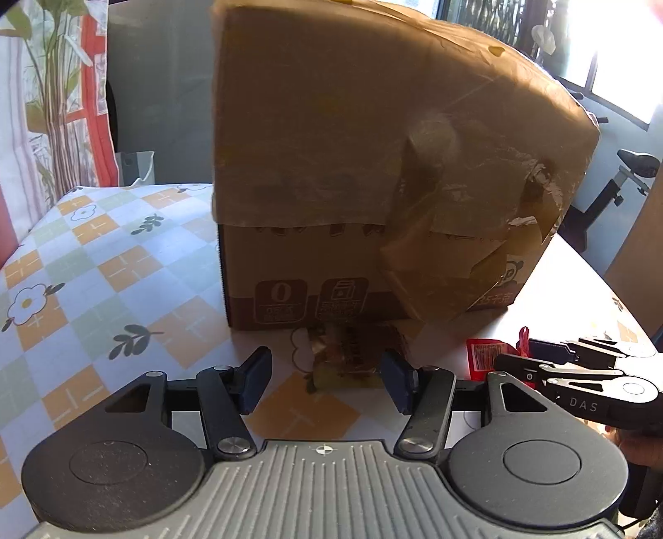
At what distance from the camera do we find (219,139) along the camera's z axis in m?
0.13

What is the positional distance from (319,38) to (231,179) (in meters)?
0.08

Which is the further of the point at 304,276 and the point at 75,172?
the point at 75,172

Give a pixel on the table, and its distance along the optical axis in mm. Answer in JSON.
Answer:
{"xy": [103, 265], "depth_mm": 255}

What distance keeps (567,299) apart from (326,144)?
39.1 cm

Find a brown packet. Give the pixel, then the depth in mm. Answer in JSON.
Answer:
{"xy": [348, 360], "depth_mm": 211}

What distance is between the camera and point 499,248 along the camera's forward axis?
205mm

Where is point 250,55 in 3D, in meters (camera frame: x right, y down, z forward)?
(-0.034, -0.100, 0.106)

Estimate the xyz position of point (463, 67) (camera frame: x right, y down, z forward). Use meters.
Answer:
(0.071, -0.112, 0.121)

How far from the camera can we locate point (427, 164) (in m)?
0.16

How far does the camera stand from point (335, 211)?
173 millimetres

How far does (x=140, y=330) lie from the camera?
8.34 inches

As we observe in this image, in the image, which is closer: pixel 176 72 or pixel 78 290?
pixel 78 290

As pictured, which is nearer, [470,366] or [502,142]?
[502,142]

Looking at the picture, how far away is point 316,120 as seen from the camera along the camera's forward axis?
0.14 metres

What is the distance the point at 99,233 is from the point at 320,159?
30.2 cm

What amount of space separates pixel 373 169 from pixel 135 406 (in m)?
0.15

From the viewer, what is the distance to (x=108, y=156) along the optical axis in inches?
21.31

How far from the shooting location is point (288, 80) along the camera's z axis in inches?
4.65
